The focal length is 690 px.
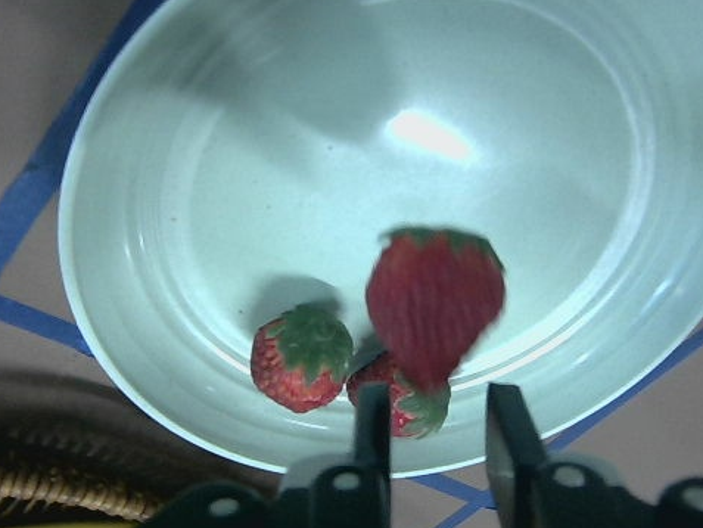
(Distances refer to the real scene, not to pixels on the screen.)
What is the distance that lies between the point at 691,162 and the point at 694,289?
4.7cm

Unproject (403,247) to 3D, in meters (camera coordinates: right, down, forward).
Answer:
(0.016, -0.005, 0.207)

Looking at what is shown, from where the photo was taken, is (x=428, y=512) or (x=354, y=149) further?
(x=428, y=512)

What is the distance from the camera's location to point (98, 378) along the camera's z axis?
236mm

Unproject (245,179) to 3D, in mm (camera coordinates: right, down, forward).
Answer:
(-28, -23, 187)

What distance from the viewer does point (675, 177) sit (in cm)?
20.1

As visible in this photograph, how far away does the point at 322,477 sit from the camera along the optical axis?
112 millimetres

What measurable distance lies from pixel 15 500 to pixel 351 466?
19.7cm

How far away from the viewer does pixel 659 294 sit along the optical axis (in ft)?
0.744

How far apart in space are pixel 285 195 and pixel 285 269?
0.026m

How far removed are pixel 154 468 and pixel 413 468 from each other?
9.9cm

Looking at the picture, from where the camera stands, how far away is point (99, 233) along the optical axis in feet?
0.580

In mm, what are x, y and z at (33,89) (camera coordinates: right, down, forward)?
(-77, -43, 172)

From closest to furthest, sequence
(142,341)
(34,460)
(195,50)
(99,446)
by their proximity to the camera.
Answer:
(195,50) → (142,341) → (34,460) → (99,446)

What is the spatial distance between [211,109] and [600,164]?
113mm

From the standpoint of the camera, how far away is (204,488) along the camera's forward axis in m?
0.110

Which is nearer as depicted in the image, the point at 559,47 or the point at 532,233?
the point at 559,47

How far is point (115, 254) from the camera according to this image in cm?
18.4

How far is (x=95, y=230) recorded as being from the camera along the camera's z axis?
0.575 ft

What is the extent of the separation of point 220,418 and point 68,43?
0.403ft

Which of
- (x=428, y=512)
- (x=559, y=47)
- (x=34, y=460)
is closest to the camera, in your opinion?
(x=559, y=47)

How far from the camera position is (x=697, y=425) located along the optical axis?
0.315m
